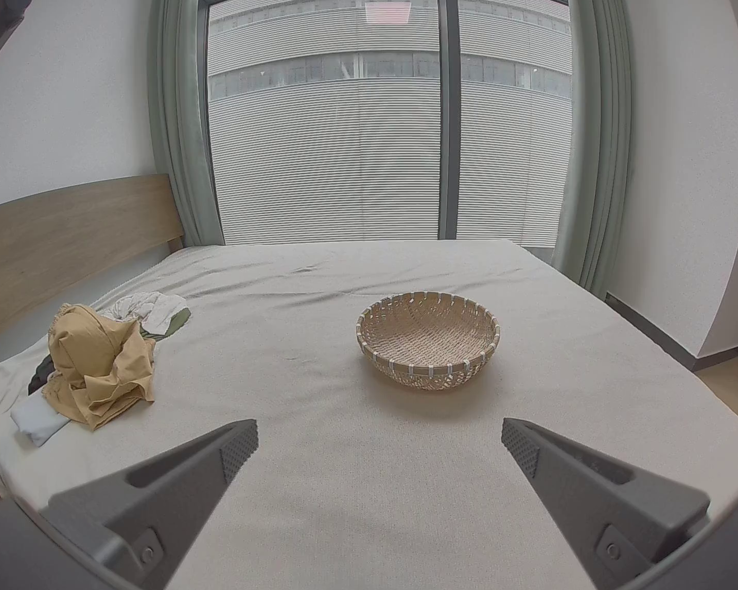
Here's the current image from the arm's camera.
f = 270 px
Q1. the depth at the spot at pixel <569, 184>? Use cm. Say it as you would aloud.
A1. one hundred seventeen centimetres

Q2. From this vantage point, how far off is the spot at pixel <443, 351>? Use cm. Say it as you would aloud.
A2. fifty-three centimetres

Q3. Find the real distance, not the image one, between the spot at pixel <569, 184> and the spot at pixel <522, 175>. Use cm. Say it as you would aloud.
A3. twenty-seven centimetres

